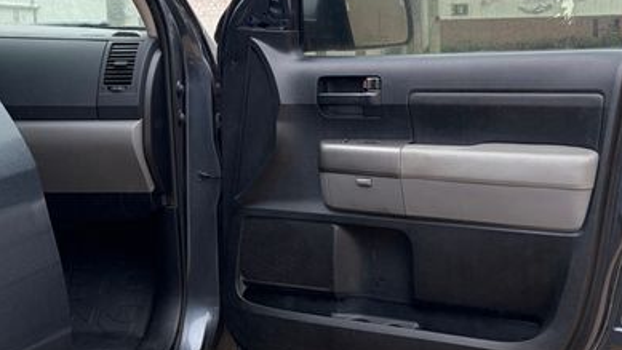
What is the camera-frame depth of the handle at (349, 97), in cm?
160.0
